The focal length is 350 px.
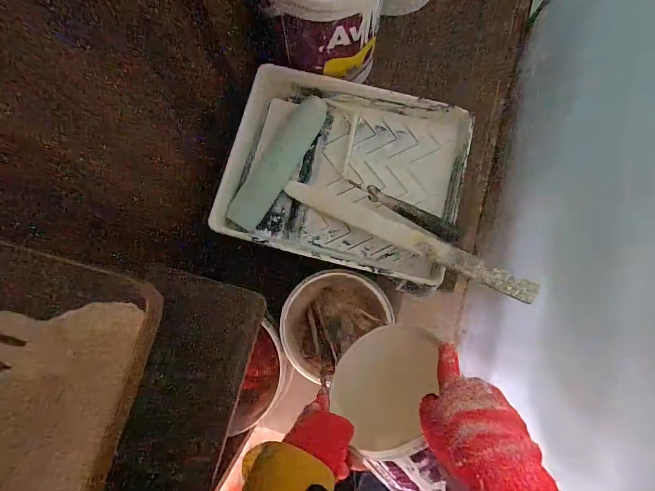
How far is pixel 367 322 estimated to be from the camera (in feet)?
2.312

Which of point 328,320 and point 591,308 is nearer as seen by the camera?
point 591,308

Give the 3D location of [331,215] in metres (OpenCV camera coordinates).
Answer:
(0.006, -0.048, 0.545)

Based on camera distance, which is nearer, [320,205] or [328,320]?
[320,205]

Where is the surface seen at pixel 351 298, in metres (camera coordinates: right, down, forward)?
(0.049, 0.109, 0.710)

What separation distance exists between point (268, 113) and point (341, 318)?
1.342 ft

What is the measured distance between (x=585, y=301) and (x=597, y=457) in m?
0.233

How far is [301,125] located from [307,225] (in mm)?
162

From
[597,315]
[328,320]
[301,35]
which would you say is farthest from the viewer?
[328,320]

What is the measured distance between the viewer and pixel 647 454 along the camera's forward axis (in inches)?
17.68

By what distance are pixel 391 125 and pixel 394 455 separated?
1.531ft

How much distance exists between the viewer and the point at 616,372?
503 mm

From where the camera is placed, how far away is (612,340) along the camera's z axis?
0.512m

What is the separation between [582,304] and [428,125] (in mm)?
389

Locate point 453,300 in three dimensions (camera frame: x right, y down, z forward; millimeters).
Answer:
(403, 177, 1111)

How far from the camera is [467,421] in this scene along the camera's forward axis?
0.992 ft

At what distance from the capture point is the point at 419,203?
540 millimetres

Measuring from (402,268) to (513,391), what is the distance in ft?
1.397

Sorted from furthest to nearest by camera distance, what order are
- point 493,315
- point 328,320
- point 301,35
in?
1. point 493,315
2. point 328,320
3. point 301,35

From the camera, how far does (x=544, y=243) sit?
655mm

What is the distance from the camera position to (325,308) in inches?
27.36

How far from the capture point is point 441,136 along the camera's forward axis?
551mm
